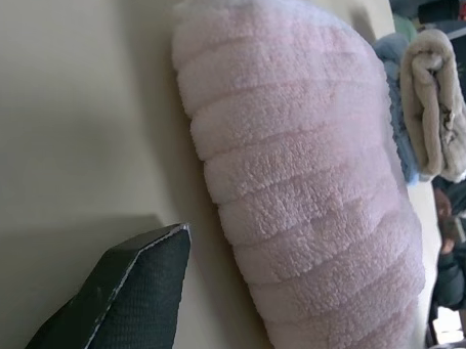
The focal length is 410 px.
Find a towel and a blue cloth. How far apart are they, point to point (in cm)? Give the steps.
Towel: at (442, 132), depth ~ 40.2 cm
Blue cloth: at (390, 47), depth ~ 39.0 cm
Gap in the image plane ~ 9.8 cm
Depth gap = 40.2 - 39.0 = 1.2 cm
Distance = sqrt(gap in the image plane**2 + depth gap**2) = sqrt(9.8**2 + 1.2**2) = 9.9 cm
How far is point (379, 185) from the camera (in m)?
0.116
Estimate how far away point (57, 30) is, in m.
0.080
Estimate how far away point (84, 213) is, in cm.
7.6
